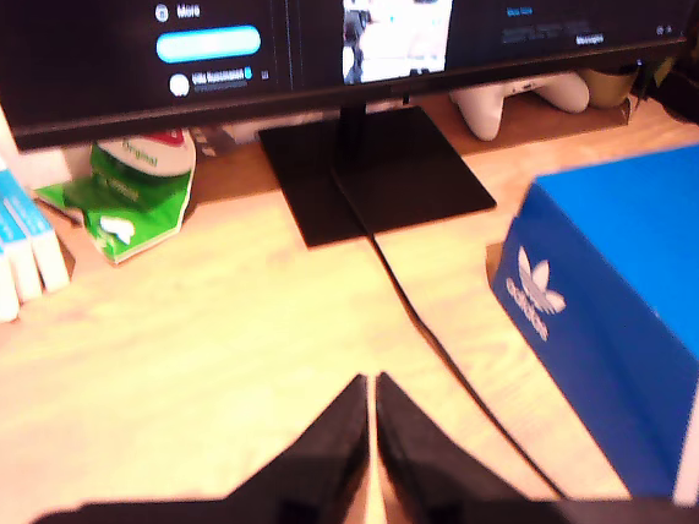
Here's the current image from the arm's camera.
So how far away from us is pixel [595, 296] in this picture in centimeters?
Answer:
32.7 centimeters
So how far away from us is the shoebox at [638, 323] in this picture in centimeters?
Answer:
29.9 centimeters
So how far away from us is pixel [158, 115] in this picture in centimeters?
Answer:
38.1 centimeters
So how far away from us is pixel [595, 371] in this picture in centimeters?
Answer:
34.1 centimeters
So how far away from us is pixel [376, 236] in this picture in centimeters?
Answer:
48.9 centimeters
